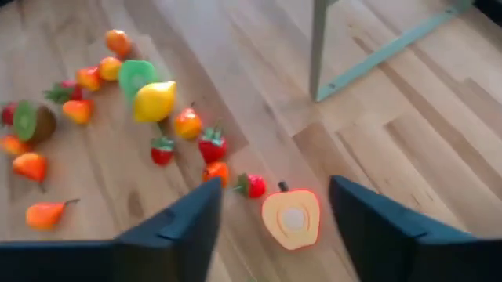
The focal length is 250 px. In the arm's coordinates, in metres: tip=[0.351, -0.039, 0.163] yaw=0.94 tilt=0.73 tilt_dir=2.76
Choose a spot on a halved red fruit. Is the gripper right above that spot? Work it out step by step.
Halved red fruit: at (292, 218)
Going straight down, the gripper lands at: (299, 209)
Error right in the image ~ -0.006 m
Error up in the image ~ -0.008 m
Image right, in the arm's axes = (cos(yaw), sin(yaw)) = (cos(0.94), sin(0.94)) = (0.590, 0.808)
Image up, in the arm's axes = (-sin(yaw), cos(yaw)) = (-0.808, 0.590)
Move = error right * image right + error up * image up = -0.006 * (0.590, 0.808) + (-0.008) * (-0.808, 0.590) = (0.003, -0.010) m
Target = tip + move = (0.351, -0.039) + (0.003, -0.010) = (0.354, -0.049) m
Length of the move = sqrt(0.003**2 + (-0.010)**2) = 0.010 m
Lined up (within 0.02 m)? 0.010 < 0.02, so yes
